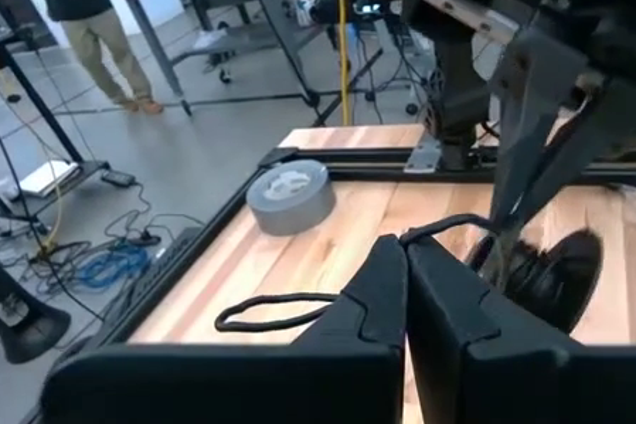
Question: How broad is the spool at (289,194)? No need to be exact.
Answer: Roughly 12 centimeters.

